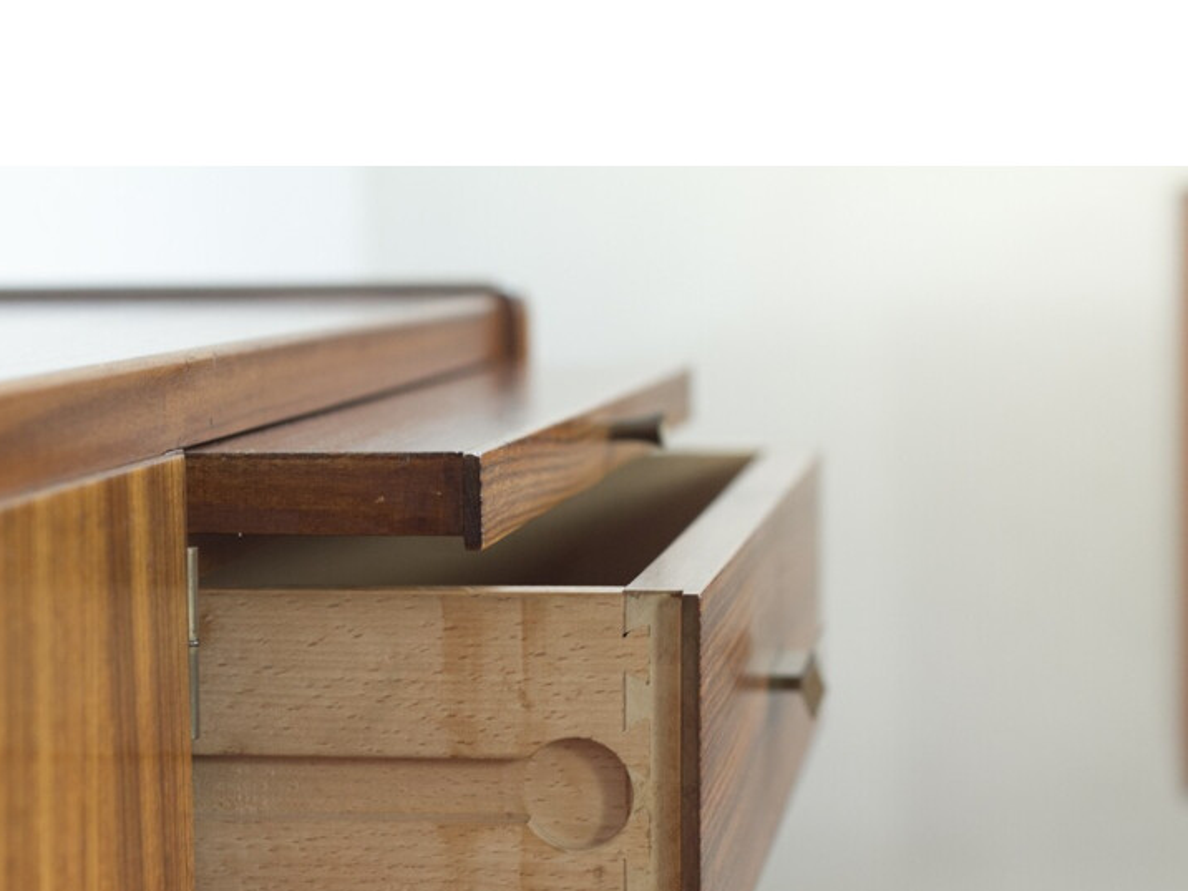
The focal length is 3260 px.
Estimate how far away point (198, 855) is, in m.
1.062
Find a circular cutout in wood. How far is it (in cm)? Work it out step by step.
Position in the image: (576, 793)
Endpoints: (550, 742), (603, 842)
Size in pixels = sqrt((603 - 550)^2 + (842 - 742)^2) = 113 px
Real size ≈ 3.6 cm
Distance from the camera = focal length * real size / size in pixels = 3260 * 3.6 / 113 = 103.9 cm
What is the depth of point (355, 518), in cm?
103.7
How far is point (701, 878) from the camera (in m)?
1.044
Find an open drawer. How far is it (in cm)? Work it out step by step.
Position in the image: (508, 747)
Endpoints: (199, 886), (812, 608)
Size in pixels = sqrt((812 - 199)^2 + (886 - 608)^2) = 673 px
Real size ≈ 21.7 cm
Distance from the camera = focal length * real size / size in pixels = 3260 * 21.7 / 673 = 105.1 cm
